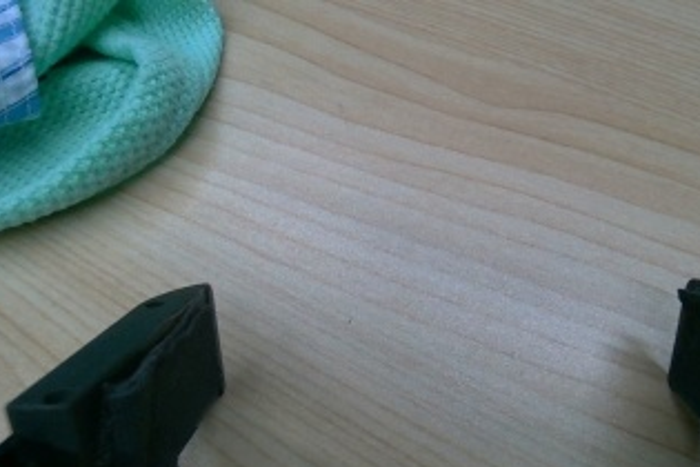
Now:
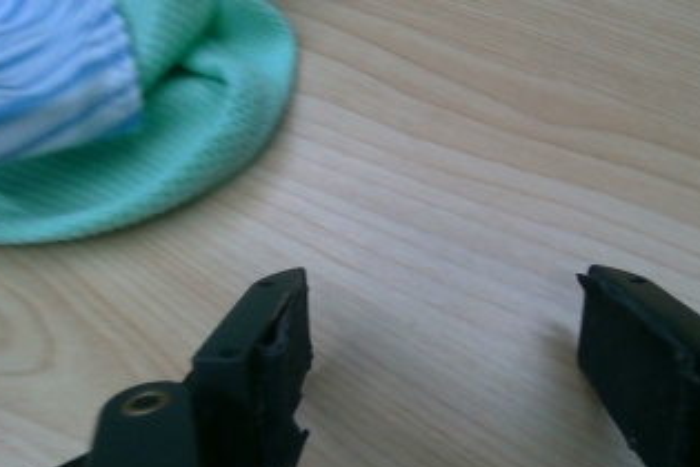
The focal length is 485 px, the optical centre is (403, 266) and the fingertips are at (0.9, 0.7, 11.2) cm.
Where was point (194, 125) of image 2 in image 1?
[102, 111]
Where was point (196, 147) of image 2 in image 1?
[102, 135]
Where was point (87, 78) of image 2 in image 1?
out of view
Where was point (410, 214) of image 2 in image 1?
[345, 204]
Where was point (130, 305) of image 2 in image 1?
[26, 313]
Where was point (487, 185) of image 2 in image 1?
[429, 171]
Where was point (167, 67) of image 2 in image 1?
[69, 47]
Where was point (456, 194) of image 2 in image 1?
[396, 181]
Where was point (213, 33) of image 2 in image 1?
[126, 12]
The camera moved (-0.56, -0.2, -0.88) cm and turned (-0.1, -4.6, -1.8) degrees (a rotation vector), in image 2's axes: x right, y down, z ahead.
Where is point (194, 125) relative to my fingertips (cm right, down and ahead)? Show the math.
Same point in image 1: (102, 111)
Lens distortion: small
With the camera's turn undone = (102, 111) rotated by (0.1, 4.6, 1.8) degrees = (158, 109)
Disparity in x = 158 − 194 = -36 px
Pixels from centre = 158 − 403 = -245 px
Depth = (focal length × move right − pixels from centre × move ahead) ÷ disparity = (485 × (-0.56) − (-245) × (-0.88)) ÷ (-36) = (-271.6 − 215.6) ÷ (-36) = -487.2 ÷ (-36) = 13.5 cm
Right of the camera = (x − centre x) × depth ÷ focal length = (194 − 403) × 13.5 ÷ 485 = -5.8 cm
Down from the camera = (y − centre y) × depth ÷ focal length = (125 − 266) × 13.5 ÷ 485 = -3.9 cm
From the fingertips = (right, down, depth) − fingertips = (-5.8, -3.9, 13.5) − (0.9, 0.7, 11.2) = (-6.7, -4.6, 2.3) cm
Between the fingers? no
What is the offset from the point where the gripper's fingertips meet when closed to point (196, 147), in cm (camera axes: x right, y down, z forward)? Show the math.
Same point in image 1: (102, 135)
Lens distortion: small
With the camera's turn undone = (102, 135) rotated by (0.1, 4.6, 1.8) degrees = (157, 132)
Disparity in x = 157 − 196 = -39 px
Pixels from centre = 157 − 403 = -246 px
Depth = (focal length × move right − pixels from centre × move ahead) ÷ disparity = (485 × (-0.56) − (-246) × (-0.88)) ÷ (-39) = (-271.6 − 216.48) ÷ (-39) = -488.08 ÷ (-39) = 12.5 cm
Right of the camera = (x − centre x) × depth ÷ focal length = (196 − 403) × 12.5 ÷ 485 = -5.3 cm
Down from the camera = (y − centre y) × depth ÷ focal length = (147 − 266) × 12.5 ÷ 485 = -3.1 cm
From the fingertips = (right, down, depth) − fingertips = (-5.3, -3.1, 12.5) − (0.9, 0.7, 11.2) = (-6.2, -3.8, 1.3) cm
Between the fingers? no
